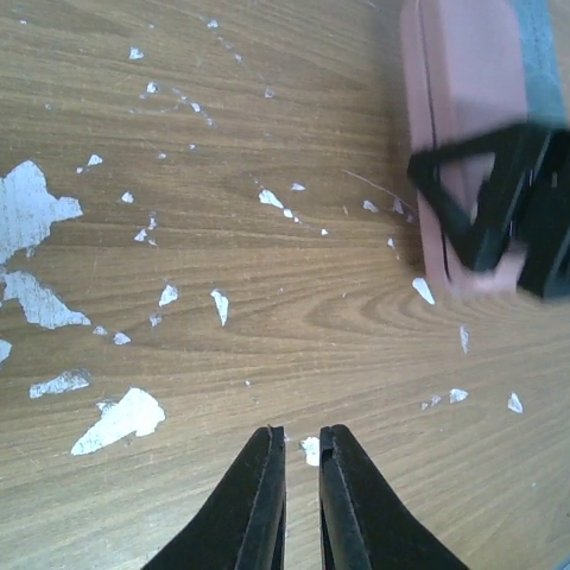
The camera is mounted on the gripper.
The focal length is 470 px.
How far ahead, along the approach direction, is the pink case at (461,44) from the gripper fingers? 21.5 cm more.
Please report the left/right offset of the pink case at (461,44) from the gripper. It's 8.8 cm right.
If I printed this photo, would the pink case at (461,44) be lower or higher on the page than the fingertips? In the photo, the pink case at (461,44) appears higher than the fingertips.
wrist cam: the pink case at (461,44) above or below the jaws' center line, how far Offset is 8.4 cm up.
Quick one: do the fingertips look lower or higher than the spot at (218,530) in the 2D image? In the 2D image, the fingertips appear higher than the spot at (218,530).
